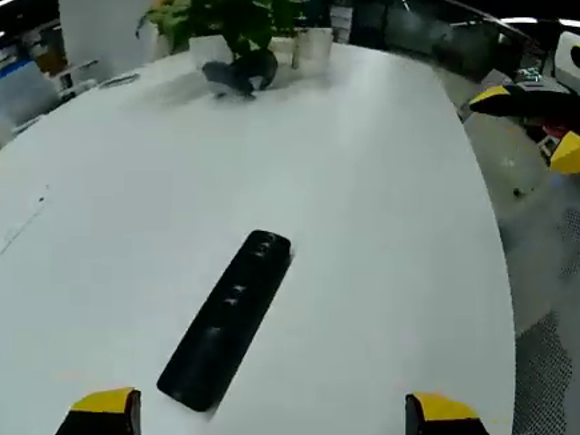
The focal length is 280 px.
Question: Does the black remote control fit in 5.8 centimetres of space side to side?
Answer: Yes.

